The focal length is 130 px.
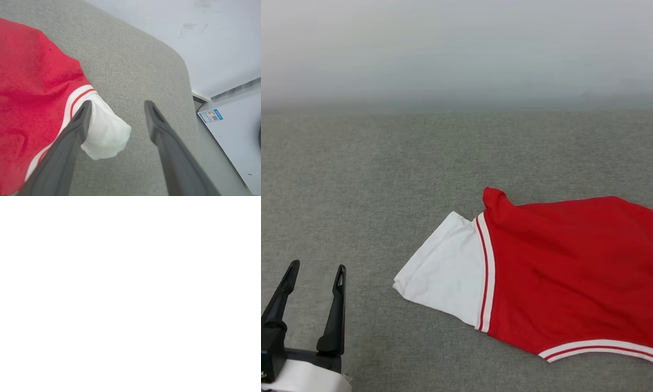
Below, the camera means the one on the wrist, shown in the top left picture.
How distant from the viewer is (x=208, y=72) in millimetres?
709

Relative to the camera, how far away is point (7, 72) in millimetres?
126

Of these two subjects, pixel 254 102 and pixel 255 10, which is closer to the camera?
pixel 255 10

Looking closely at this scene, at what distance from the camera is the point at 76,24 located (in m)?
0.253

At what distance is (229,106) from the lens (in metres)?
0.731

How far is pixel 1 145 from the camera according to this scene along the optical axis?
11.9 cm

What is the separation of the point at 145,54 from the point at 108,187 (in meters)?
0.282

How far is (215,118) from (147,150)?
738 millimetres

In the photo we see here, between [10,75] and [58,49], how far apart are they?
72 millimetres

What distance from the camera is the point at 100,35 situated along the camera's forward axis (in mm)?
275

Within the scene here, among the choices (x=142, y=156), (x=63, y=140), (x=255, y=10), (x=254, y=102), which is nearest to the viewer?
(x=63, y=140)

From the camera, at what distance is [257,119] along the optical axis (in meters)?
0.673

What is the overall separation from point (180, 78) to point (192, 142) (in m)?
0.170

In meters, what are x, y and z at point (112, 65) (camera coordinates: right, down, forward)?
(-0.035, -0.064, 0.257)

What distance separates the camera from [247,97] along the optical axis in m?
0.666

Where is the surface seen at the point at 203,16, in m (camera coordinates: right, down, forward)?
(0.258, -0.287, 0.480)

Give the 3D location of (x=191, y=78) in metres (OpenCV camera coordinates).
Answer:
(0.328, -0.110, 0.755)

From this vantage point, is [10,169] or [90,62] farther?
[90,62]

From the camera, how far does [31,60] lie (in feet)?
0.493

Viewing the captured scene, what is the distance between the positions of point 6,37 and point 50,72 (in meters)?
0.067

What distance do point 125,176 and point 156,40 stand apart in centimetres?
37.4

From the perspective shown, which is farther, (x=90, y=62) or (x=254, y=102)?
(x=254, y=102)

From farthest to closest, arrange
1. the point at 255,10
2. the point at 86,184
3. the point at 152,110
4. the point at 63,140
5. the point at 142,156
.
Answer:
the point at 255,10 → the point at 142,156 → the point at 86,184 → the point at 152,110 → the point at 63,140
